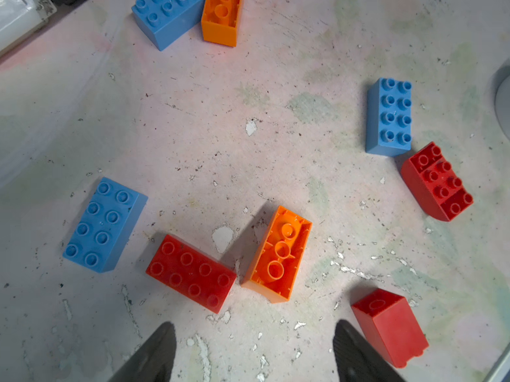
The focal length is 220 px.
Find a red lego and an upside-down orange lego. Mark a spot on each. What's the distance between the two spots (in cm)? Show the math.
Red lego: pixel (190, 273), depth ≈ 16.9 cm
Upside-down orange lego: pixel (277, 255), depth ≈ 16.8 cm
Gap in the image plane ≈ 6.8 cm
Depth gap = 16.9 - 16.8 = 0.1 cm
Total distance = sqrt(gap in the image plane^2 + depth gap^2) = sqrt(6.8^2 + 0.1^2) = 6.8 cm
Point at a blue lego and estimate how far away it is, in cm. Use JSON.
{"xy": [103, 224], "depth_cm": 16.9}
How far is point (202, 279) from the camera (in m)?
0.171
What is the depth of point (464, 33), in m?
0.246
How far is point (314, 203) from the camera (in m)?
0.205
